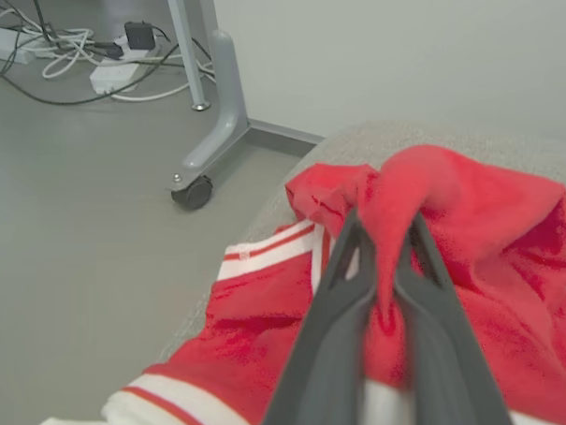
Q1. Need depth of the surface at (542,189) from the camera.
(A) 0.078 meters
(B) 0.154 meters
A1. B

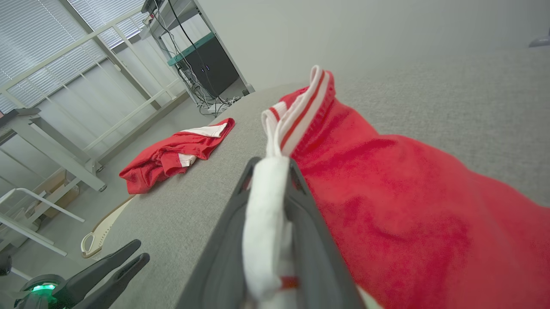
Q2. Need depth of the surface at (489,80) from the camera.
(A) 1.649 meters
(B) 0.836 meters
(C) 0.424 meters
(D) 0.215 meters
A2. D

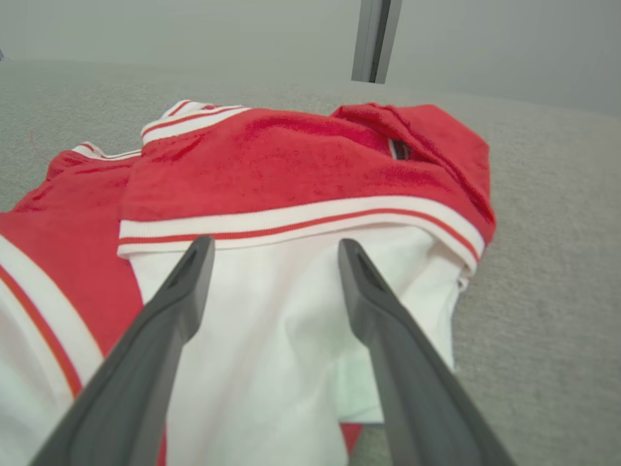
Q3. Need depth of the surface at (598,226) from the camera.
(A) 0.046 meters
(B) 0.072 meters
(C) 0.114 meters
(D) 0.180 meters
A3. D

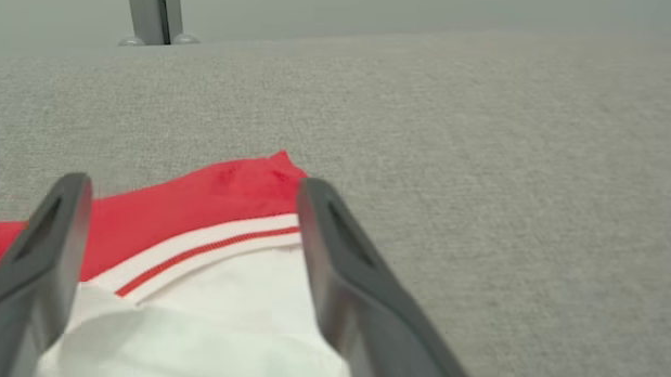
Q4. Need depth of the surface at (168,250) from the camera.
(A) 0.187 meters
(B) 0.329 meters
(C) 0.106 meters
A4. A

